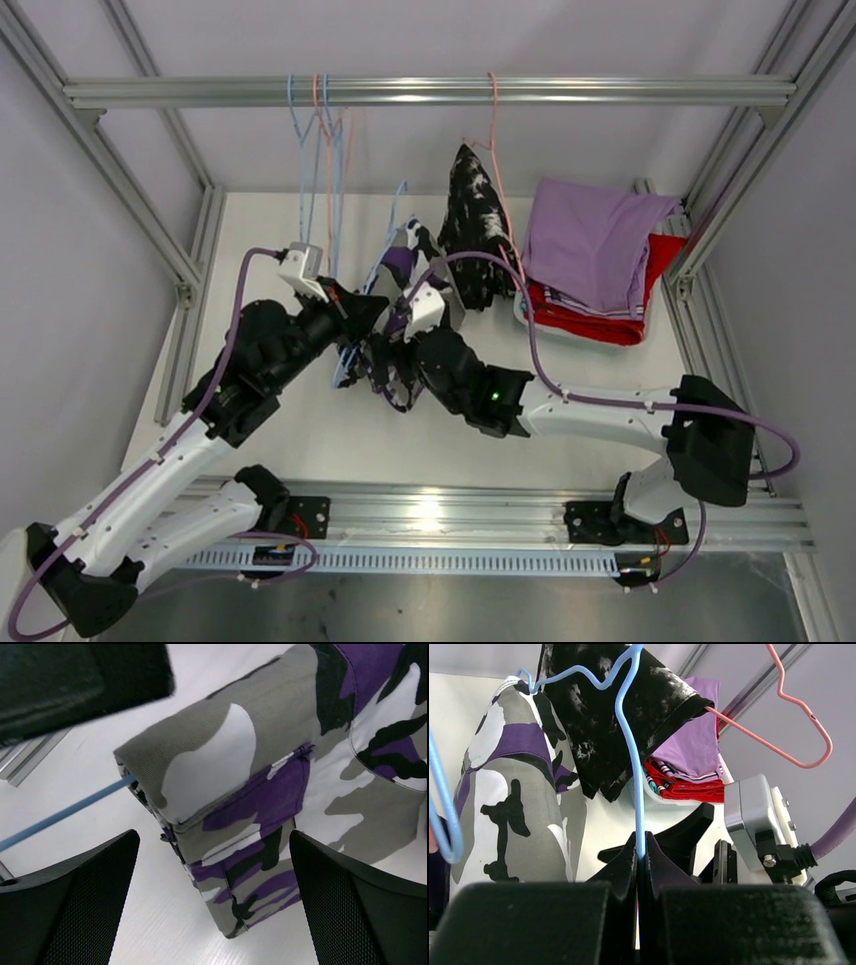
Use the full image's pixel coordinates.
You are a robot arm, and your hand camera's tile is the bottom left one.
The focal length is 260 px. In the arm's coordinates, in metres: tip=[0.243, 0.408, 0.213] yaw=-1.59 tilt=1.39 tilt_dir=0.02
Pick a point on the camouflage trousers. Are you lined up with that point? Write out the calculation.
Camouflage trousers: at (267, 778)
Where the gripper would land if lowered vertically: (215, 839)
Offset right in the picture ≈ 0.032 m
Offset up in the picture ≈ 0.031 m
Picture right, in the arm's axes = (cos(yaw), sin(yaw)) = (cos(-1.59), sin(-1.59)) = (-0.019, -1.000)
Picture up, in the arm's axes = (-sin(yaw), cos(yaw)) = (1.000, -0.019)
Move = offset right × picture right + offset up × picture up = 0.032 × (-0.019, -1.000) + 0.031 × (1.000, -0.019) = (0.030, -0.033) m
New position = tip + move = (0.243, 0.408) + (0.030, -0.033) = (0.273, 0.375) m
Length of the move = √(0.030² + (-0.033)²) = 0.045 m
Lined up (within 0.02 m)? 0.045 ≥ 0.02, so no
